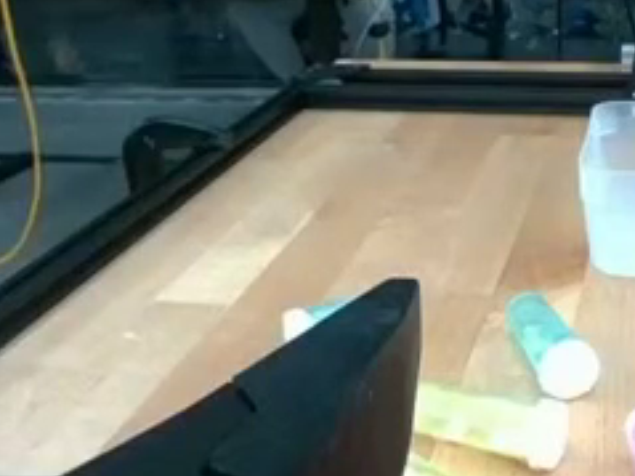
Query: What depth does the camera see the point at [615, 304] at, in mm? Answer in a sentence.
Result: Measured from the camera, the point at [615, 304] is 438 millimetres away.
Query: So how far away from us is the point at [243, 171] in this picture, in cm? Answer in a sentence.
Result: Relative to the camera, the point at [243, 171] sits at a depth of 67.9 centimetres.
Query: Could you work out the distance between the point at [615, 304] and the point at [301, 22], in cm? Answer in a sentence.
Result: The point at [615, 304] and the point at [301, 22] are 214.6 centimetres apart.
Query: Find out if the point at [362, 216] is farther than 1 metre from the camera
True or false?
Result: false
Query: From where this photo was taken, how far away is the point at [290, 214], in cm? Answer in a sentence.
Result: The point at [290, 214] appears at a camera distance of 59.9 centimetres.
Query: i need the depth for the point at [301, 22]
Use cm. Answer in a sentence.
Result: From the lens, the point at [301, 22] is about 247.4 centimetres away.
